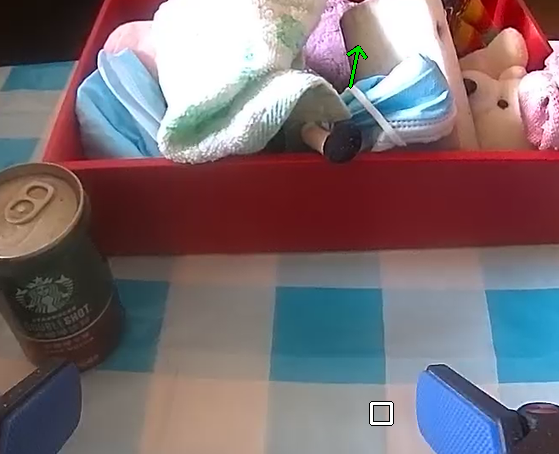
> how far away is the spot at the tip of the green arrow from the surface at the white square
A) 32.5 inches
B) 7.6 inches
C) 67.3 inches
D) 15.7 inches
B
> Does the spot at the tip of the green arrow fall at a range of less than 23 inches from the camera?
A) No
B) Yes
B
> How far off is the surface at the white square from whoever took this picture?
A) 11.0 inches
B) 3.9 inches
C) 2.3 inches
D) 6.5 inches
A
